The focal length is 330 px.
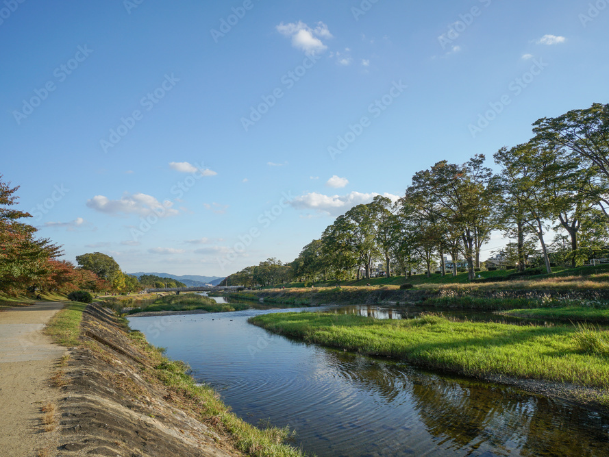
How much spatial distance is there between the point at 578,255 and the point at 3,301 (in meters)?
48.1

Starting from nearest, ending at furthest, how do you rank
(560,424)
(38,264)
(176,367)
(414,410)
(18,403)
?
1. (18,403)
2. (560,424)
3. (414,410)
4. (176,367)
5. (38,264)

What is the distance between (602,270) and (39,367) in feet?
136

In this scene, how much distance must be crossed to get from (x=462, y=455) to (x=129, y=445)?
19.2 ft

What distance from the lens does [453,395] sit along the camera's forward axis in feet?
30.1

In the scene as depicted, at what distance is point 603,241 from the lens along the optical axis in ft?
105

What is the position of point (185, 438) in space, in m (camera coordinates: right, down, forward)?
(-1.90, 3.41, 5.51)

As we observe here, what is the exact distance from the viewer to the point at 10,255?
16.6m

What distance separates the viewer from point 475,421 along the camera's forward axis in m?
7.63

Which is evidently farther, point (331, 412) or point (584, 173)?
point (584, 173)

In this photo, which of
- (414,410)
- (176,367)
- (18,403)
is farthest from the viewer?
(176,367)

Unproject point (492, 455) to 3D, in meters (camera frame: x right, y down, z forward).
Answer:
(3.59, 4.31, 6.18)

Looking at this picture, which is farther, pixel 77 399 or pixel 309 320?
pixel 309 320

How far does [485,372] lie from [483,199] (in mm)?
35977

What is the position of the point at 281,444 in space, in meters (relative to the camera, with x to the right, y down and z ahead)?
(-0.45, 4.34, 6.73)

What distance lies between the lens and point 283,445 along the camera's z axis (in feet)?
21.5

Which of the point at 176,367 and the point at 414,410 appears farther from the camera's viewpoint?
the point at 176,367

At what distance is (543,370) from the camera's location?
9599 millimetres

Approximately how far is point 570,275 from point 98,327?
38004 mm

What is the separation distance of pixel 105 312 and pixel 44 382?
27.9m

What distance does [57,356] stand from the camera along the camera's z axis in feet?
27.6

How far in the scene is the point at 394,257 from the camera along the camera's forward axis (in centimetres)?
6193

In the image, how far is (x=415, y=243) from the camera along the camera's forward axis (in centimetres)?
4635
